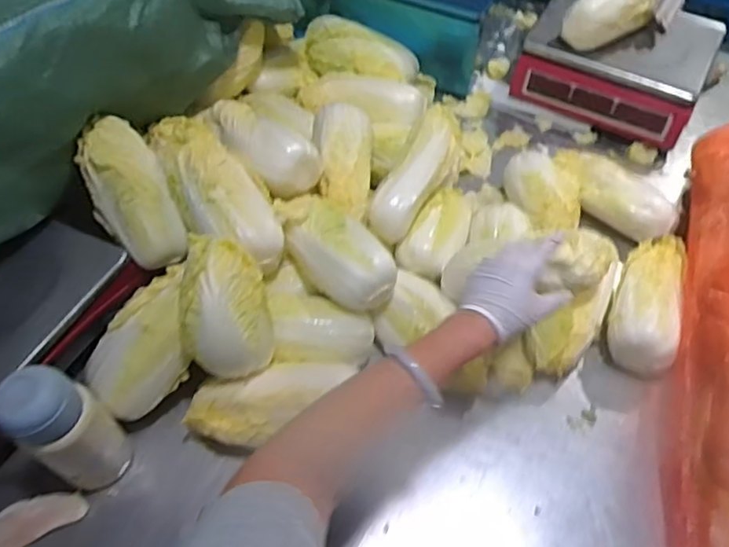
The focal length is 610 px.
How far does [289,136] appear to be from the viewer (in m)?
0.784

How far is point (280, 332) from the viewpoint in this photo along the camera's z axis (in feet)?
2.407

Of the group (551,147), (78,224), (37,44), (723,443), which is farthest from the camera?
(551,147)

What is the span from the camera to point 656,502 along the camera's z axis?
0.683 meters

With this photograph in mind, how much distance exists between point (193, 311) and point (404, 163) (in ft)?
1.160

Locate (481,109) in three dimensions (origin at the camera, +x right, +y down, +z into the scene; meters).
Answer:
(0.205, -0.287, 1.057)

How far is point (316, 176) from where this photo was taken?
814 millimetres

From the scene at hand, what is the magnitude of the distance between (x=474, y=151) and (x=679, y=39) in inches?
15.42

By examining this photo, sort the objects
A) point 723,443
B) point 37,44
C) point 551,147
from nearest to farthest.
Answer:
1. point 723,443
2. point 37,44
3. point 551,147

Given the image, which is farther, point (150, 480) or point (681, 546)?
point (150, 480)

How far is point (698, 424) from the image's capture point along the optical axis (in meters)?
0.671

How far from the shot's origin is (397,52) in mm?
1002

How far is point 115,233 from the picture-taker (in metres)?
0.782

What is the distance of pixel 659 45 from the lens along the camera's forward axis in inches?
38.83

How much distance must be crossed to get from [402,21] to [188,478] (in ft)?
2.685

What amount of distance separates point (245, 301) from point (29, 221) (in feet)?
1.034

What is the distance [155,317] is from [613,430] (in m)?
0.563

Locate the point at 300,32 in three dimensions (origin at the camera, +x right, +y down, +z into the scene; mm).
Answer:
(-110, -418, 1067)

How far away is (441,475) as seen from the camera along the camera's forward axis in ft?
2.325

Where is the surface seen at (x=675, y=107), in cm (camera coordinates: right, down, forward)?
(49.0, -26.1, 92.9)

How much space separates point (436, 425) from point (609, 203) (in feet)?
1.387

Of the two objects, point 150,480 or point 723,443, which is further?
point 150,480

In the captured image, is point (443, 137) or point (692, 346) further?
point (443, 137)
